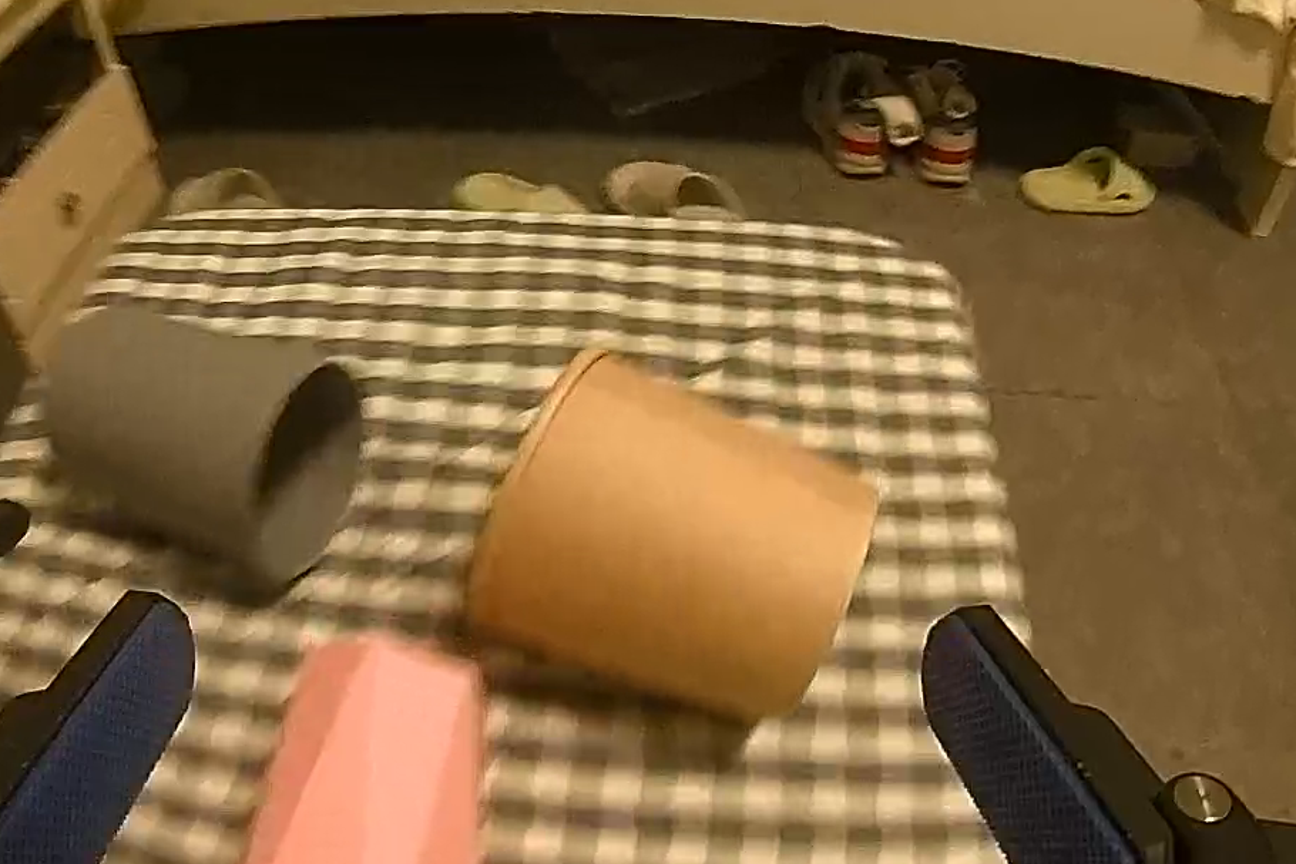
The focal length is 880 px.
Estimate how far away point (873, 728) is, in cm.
23.1
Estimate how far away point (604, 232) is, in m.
0.376
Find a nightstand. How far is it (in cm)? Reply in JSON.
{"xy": [4, 135], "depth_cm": 98.7}
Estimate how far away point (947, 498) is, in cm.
28.1
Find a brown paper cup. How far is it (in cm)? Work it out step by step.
Position in the image: (670, 547)
Edge pixels: (504, 476), (840, 615)
Apparent size = √((840 - 504)² + (615 - 476)²) = 364 px
Actual size ≈ 8.6 cm
Distance from the camera = focal length × actual size / apparent size = 880 × 8.6 / 364 = 20.8 cm
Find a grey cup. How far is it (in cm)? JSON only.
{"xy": [218, 437], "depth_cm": 23.5}
